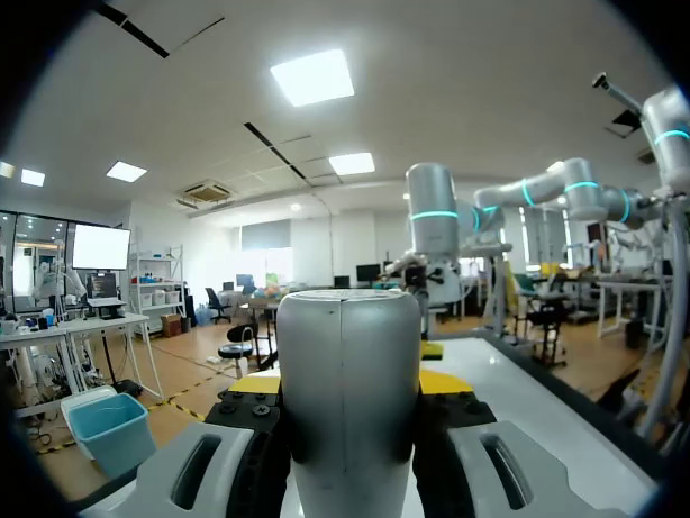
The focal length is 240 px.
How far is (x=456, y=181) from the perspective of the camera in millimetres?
3673

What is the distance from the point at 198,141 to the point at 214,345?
2.819 m

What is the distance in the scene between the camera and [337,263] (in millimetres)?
5012

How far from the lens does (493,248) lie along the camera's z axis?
180.5cm

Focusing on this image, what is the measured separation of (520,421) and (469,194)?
4.727 meters

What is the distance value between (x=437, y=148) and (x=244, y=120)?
245.0 centimetres

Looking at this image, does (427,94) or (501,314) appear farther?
(501,314)

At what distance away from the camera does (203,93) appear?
146.2cm

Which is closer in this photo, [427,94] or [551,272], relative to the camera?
[427,94]

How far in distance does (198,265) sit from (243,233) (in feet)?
4.433

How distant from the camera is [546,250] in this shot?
11.228 feet

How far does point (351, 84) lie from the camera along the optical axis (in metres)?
1.648

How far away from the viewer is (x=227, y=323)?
15.227ft

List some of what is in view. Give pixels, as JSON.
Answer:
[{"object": "inspection probe", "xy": [350, 407]}]

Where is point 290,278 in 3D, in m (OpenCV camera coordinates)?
(-1.194, 0.413, 5.116)

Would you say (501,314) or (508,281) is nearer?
(501,314)

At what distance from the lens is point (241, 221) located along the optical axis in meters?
5.257

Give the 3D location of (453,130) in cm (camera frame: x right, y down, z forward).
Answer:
(128.6, -156.9, 236.3)
